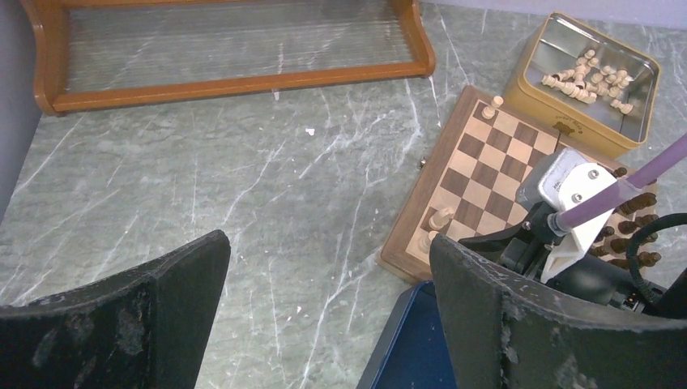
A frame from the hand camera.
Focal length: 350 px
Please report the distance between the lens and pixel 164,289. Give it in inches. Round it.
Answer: ~4 inches
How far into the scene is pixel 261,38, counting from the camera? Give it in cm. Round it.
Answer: ~51 centimeters
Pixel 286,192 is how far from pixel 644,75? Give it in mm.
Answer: ~579 millimeters
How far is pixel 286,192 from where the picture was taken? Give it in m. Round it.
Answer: ~0.42 meters
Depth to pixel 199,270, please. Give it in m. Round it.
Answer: ~0.12 meters
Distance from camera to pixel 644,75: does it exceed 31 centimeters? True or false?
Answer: true
